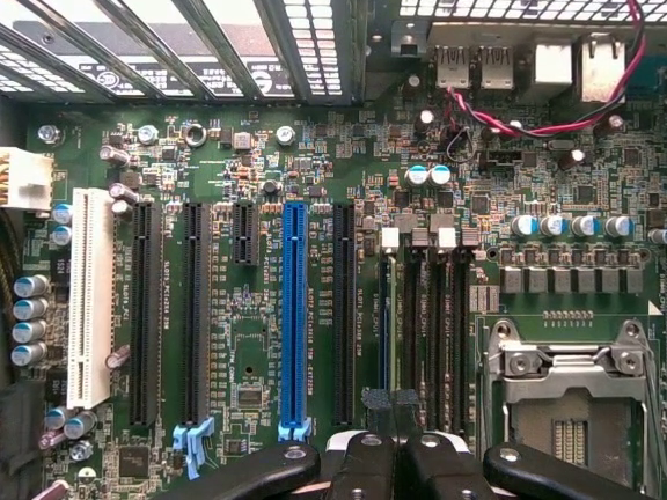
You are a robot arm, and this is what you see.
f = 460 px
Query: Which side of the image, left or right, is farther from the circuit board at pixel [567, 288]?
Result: left
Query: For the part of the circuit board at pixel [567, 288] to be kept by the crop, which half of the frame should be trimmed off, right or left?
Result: left
